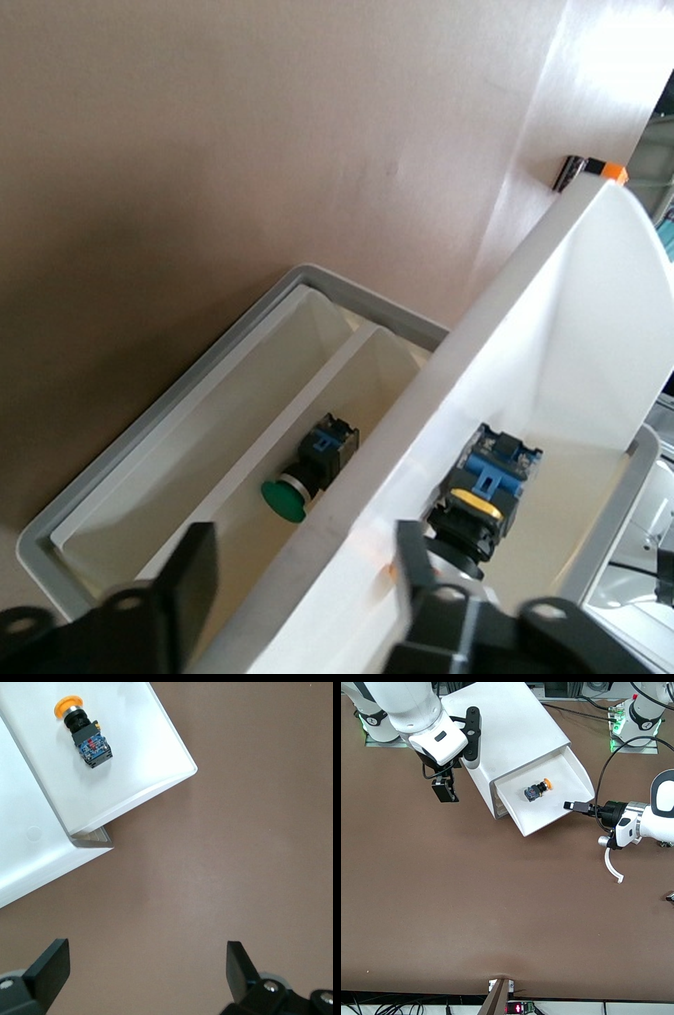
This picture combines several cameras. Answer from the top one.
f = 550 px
### fingertips to the green-capped button at pixel (290, 496), forward component along the gripper's axis only? I need it in centimetres.
Moving straight along its axis, the tool tip reaches the level of the green-capped button at pixel (290, 496) after 20.4cm.

### How far is the green-capped button at pixel (290, 496) displaced sideways from the gripper fingers? I need it in centimetres.
The left/right displacement of the green-capped button at pixel (290, 496) relative to the tool tip is 2.5cm to the left.

